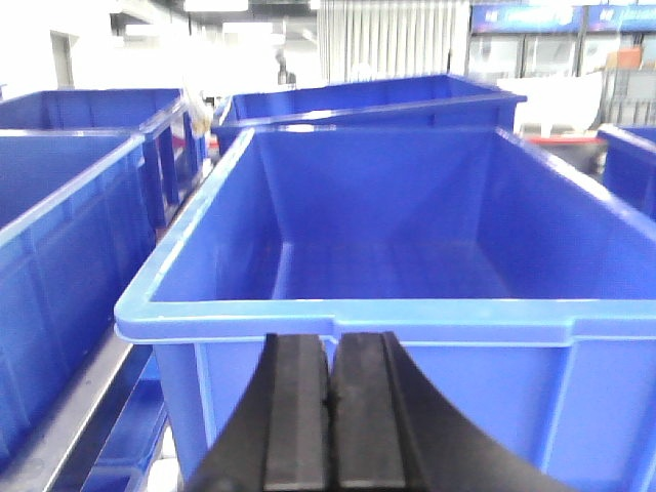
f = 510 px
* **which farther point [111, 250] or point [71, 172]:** Point [71, 172].
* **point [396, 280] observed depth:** 63.6 cm.
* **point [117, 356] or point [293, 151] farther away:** Point [293, 151].
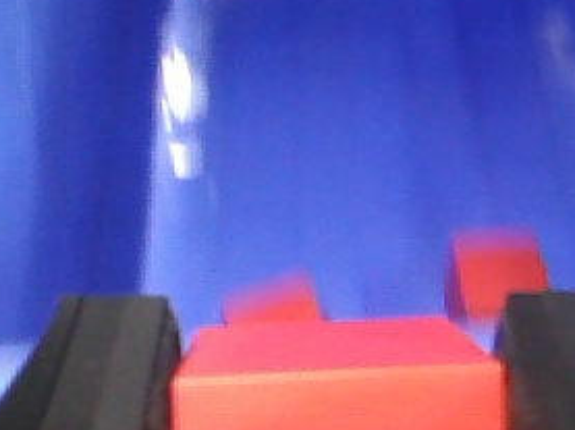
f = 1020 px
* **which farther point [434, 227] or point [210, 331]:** Point [434, 227].
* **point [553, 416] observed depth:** 9.0 cm.
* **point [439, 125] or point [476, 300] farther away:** Point [439, 125].
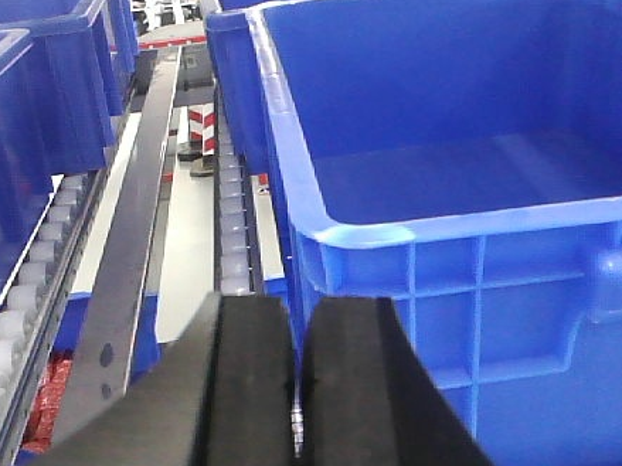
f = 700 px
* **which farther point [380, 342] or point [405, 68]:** Point [405, 68].
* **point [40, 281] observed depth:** 57.6 cm.
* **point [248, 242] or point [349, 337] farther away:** Point [248, 242].
